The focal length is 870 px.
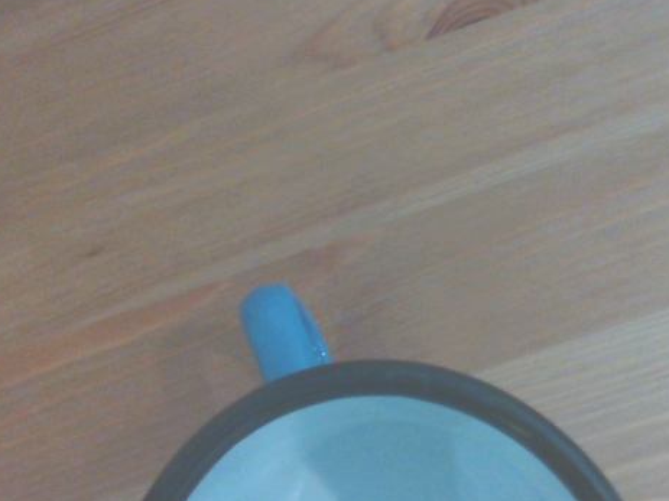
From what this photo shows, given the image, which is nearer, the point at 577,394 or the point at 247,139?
the point at 577,394

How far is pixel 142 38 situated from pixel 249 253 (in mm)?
74

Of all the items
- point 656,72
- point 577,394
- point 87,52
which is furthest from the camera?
point 87,52

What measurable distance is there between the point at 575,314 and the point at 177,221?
0.365ft

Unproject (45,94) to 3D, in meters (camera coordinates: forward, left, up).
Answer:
(0.262, 0.083, 0.045)

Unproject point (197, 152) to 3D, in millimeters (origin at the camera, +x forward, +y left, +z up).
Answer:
(251, 39, 28)

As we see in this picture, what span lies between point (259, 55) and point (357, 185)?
4.9 cm

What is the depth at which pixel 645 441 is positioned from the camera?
0.702 feet

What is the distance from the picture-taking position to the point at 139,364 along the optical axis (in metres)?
0.236

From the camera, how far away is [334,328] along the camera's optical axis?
23.2cm

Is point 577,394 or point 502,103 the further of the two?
point 502,103

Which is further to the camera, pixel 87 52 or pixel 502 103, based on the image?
pixel 87 52

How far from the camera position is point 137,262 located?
244 mm

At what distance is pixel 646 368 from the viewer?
0.718 ft

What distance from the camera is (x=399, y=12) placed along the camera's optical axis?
254mm

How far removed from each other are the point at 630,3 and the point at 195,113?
0.412 ft

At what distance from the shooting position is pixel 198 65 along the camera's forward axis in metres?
0.258

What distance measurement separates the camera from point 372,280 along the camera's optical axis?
0.234 m

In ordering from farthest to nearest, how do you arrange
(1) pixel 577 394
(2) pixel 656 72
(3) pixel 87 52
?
(3) pixel 87 52 > (2) pixel 656 72 > (1) pixel 577 394

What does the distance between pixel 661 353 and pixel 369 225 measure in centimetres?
8.3

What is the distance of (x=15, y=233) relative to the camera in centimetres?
25.1

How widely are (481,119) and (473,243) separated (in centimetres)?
3.6

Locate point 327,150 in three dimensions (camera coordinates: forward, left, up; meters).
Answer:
(0.246, 0.002, 0.028)
